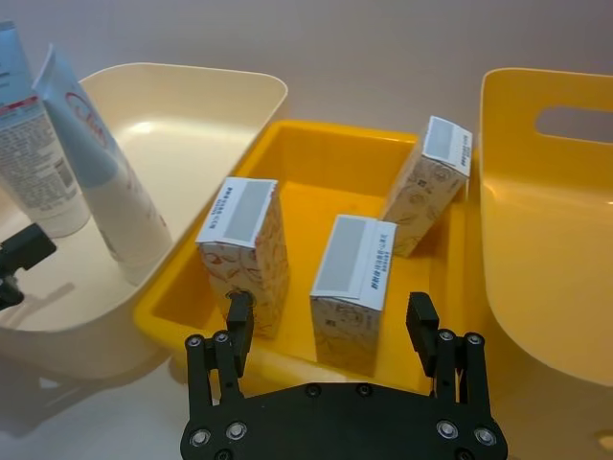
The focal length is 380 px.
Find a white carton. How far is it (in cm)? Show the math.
Pixel: (348, 294)
Edges: (313, 287), (384, 298)
Span in the image = √((384 - 313)² + (298 - 287)²) = 72 px
True span ≈ 3.4 cm
Distance from the camera = focal length × true span / span in the image = 380 × 3.4 / 72 = 17.9 cm
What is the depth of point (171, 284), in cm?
22.9
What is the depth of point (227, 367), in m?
0.141
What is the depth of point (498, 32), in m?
0.359
